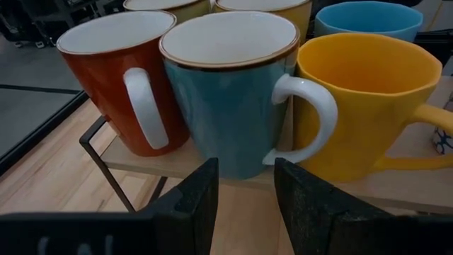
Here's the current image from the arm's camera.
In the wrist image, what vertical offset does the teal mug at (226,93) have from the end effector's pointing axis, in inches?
up: 1.2 inches

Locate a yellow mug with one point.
(361,100)

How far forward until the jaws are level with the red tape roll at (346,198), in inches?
I can't see the red tape roll here.

